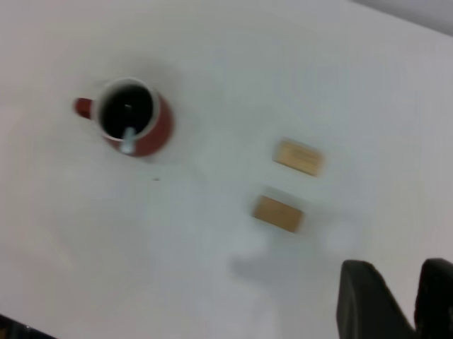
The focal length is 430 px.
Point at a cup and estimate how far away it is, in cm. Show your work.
Position in the image: (131, 116)
Endpoints: (103, 88), (162, 146)
Apparent size = √((162 - 103)² + (146 - 88)²) = 83 px
Actual size ≈ 10.9 cm
Distance from the camera = focal length × actual size / apparent size = 430 × 10.9 / 83 = 56.5 cm
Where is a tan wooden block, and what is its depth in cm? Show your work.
Position in the image: (274, 212)
Endpoints: (274, 224), (282, 203)
Apparent size = √((282 - 274)² + (224 - 203)²) = 22 px
Actual size ≈ 3.0 cm
Distance from the camera = focal length × actual size / apparent size = 430 × 3.0 / 22 = 58.6 cm
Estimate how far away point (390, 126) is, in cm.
61.0
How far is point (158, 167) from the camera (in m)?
0.611
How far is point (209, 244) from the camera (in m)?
0.592
